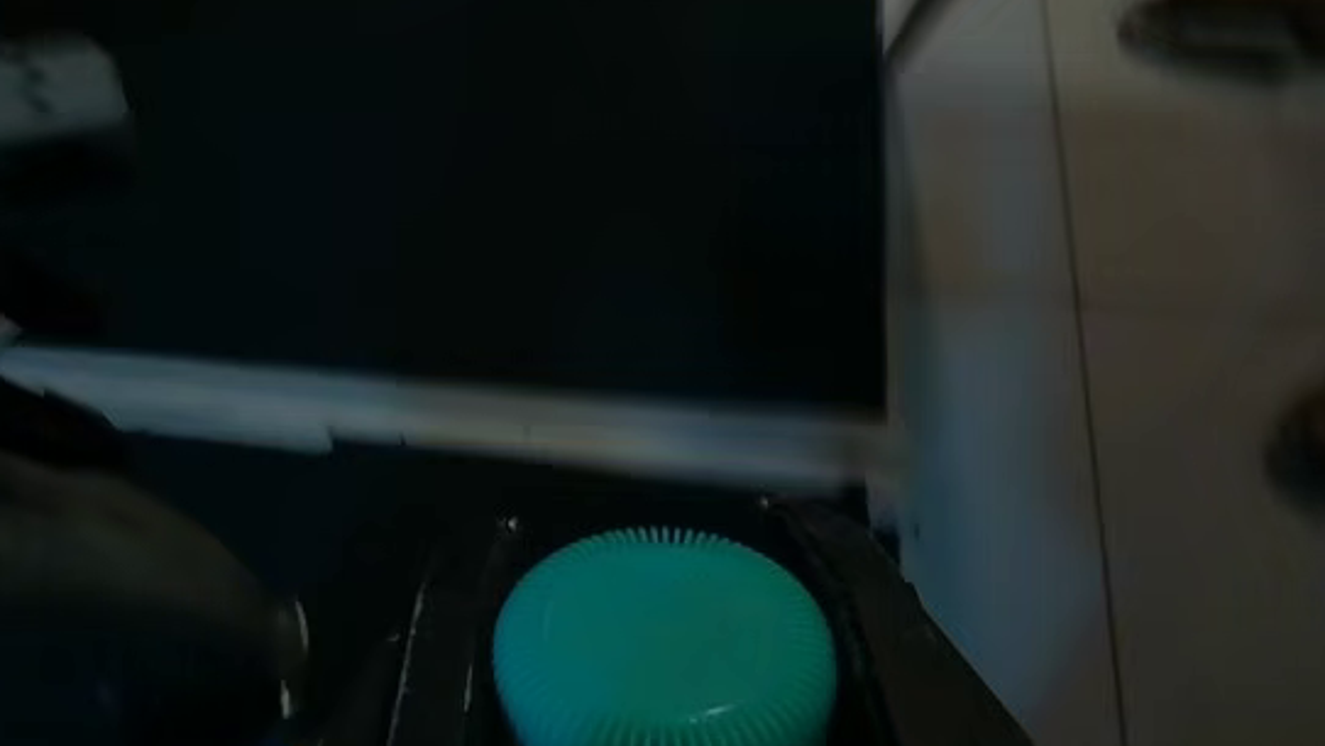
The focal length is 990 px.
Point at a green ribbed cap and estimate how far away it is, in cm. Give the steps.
Location: (663, 661)
Endpoints: (507, 715), (827, 715)
Size in pixels = 827 - 507 = 320 px
Real size ≈ 2.4 cm
Distance from the camera = focal length * real size / size in pixels = 990 * 2.4 / 320 = 7.4 cm
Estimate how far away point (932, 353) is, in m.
0.924
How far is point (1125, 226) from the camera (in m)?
0.955
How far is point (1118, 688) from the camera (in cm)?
79.2
